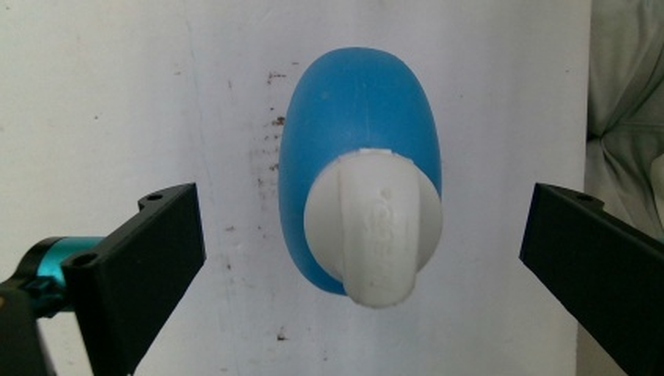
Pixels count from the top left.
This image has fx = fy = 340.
Query: depth of the blue bottle located at 356,118
(in inches) A rough figure will do. Spell it out.
Result: Four inches.
Query: What's the depth of the spot at pixel 602,35 in this frame, in inches? A rough figure will do. Spell it out.
Result: Fifteen inches.
Query: Which is nearer to us in this shot, the spot at pixel 171,58 or the cap located at 375,235?
Result: The cap located at 375,235.
Query: Find the distance between the spot at pixel 339,174 and the camera. (in inches) A rough figure will do. Spell it out.
Result: Three inches.
Query: Determine whether the spot at pixel 74,113 or the spot at pixel 166,307 is closer to the camera.
Result: The spot at pixel 166,307.
